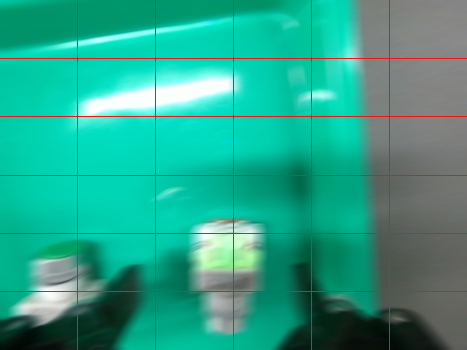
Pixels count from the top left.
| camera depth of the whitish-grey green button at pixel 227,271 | 6 inches |
